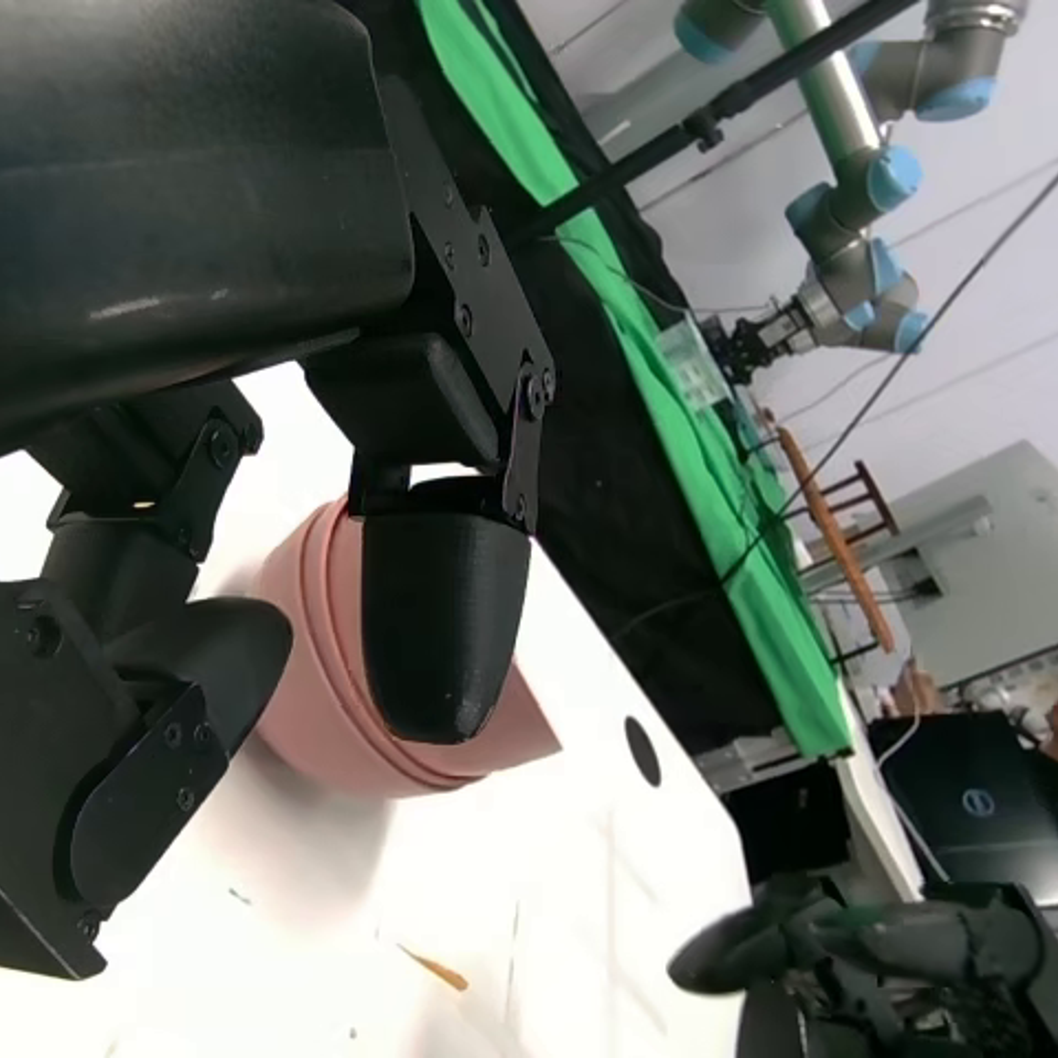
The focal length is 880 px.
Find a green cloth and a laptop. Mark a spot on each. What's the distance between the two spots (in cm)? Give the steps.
Green cloth: at (735, 497), depth ≈ 112.8 cm
Laptop: at (959, 776), depth ≈ 150.2 cm
Offset in the image plane ≈ 70.6 cm
Depth offset = 150.2 − 112.8 = 37.4 cm
Straight-line distance = √(offset in the image plane² + depth offset²) = √(70.6² + 37.4²) = 79.9 cm
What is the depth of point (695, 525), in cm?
103.7
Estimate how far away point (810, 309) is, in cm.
133.5
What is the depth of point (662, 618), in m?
1.108
